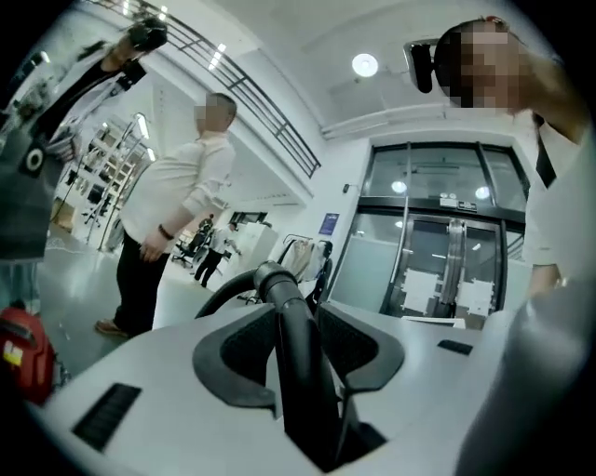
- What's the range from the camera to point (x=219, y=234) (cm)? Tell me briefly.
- Point (x=219, y=234) sits 265.2 centimeters from the camera.
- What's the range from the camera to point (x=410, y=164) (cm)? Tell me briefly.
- Point (x=410, y=164) sits 227.0 centimeters from the camera.
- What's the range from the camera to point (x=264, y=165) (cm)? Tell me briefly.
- Point (x=264, y=165) sits 237.0 centimeters from the camera.
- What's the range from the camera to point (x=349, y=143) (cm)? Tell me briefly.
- Point (x=349, y=143) sits 325.0 centimeters from the camera.
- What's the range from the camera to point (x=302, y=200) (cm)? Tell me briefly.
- Point (x=302, y=200) sits 306.6 centimeters from the camera.
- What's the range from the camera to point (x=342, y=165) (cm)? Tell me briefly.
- Point (x=342, y=165) sits 305.2 centimeters from the camera.
